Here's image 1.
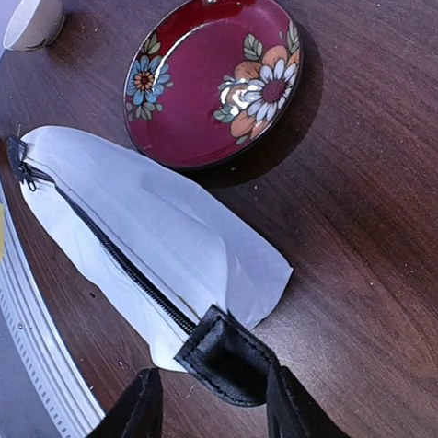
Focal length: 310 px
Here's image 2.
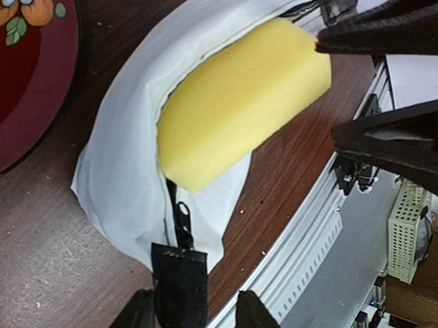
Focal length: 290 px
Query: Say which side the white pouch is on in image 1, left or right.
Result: left
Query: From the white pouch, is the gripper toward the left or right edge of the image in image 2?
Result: right
